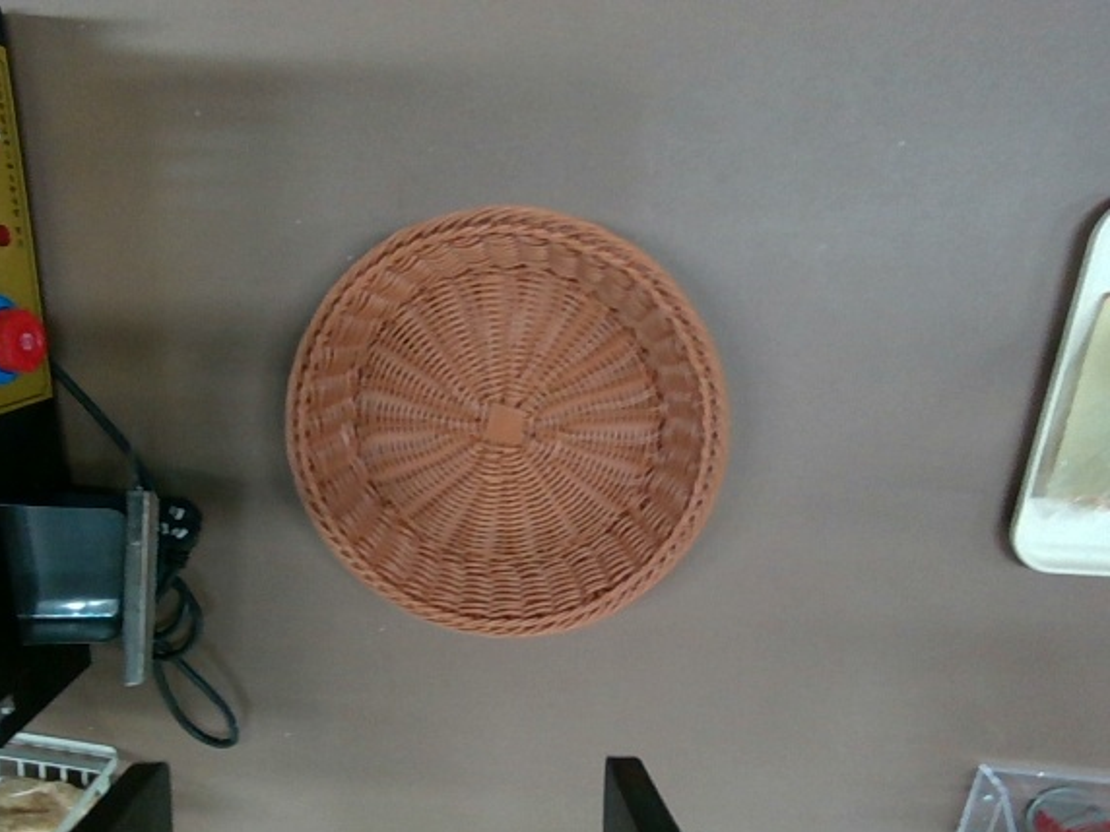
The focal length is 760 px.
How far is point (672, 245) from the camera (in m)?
0.507
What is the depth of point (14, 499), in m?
0.522
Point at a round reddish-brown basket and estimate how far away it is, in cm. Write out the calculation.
Pixel: (509, 416)
Edge pixels: (290, 421), (726, 421)
Apparent span = 726 - 290 = 436 px
Actual span ≈ 28.7 cm
Depth = focal length · actual span / apparent span = 760 · 28.7 / 436 = 50.0 cm
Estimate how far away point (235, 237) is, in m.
0.525
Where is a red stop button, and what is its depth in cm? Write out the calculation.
Pixel: (16, 340)
Edge pixels: (15, 309), (15, 371)
Apparent span = 371 - 309 = 62 px
Actual span ≈ 4.2 cm
Depth = focal length · actual span / apparent span = 760 · 4.2 / 62 = 51.5 cm
